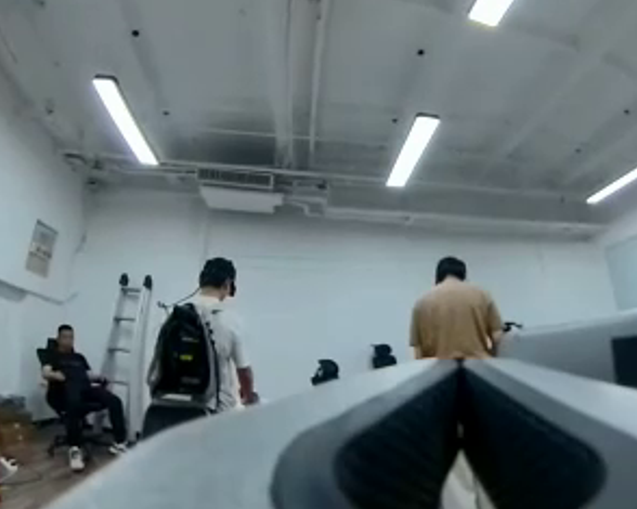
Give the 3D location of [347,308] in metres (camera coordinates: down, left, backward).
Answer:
(0.598, -0.305, -3.668)

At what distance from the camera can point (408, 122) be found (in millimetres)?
3134

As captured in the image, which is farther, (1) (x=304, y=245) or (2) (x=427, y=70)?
(1) (x=304, y=245)

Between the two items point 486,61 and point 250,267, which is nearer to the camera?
point 486,61

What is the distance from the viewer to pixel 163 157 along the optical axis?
3.67 metres

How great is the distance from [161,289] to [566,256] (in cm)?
524.1

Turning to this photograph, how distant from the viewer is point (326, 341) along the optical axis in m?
3.58

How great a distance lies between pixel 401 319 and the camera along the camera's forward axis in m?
3.63

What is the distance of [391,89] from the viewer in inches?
106.87

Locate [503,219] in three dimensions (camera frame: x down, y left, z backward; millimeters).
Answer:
(-381, -2217, -3511)

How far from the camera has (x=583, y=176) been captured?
3470 millimetres

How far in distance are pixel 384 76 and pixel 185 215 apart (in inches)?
104.87

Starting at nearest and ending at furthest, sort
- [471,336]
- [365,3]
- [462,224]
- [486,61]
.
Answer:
[471,336], [365,3], [486,61], [462,224]

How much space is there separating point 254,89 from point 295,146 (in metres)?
0.87

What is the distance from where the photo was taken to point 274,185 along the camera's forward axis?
11.411ft

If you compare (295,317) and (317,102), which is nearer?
(317,102)

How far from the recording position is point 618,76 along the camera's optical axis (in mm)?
1952

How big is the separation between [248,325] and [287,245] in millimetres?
951

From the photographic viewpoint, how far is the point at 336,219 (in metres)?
3.93

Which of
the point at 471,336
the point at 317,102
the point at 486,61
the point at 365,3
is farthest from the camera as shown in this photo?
the point at 317,102

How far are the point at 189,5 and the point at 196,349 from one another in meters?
2.19

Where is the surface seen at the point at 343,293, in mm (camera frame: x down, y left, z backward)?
(434, -265, -3711)

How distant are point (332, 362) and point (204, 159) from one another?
2.67m
